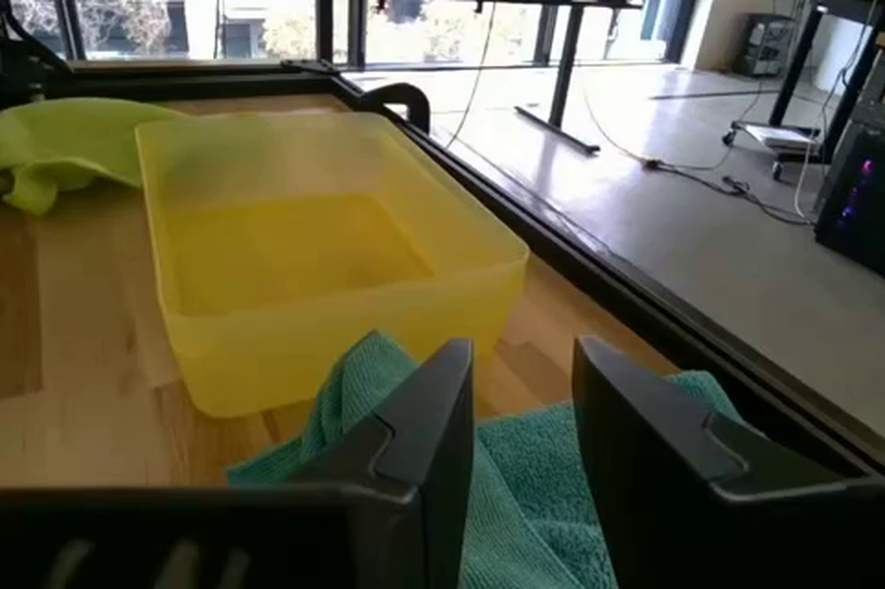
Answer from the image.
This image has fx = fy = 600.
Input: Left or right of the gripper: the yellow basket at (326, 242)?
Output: left
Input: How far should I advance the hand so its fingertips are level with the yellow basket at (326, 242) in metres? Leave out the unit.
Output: 0.321
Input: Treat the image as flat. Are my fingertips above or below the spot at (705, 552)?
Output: above
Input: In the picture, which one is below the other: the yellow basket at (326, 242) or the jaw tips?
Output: the jaw tips
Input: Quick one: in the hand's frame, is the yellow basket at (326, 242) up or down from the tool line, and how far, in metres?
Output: 0.086 down
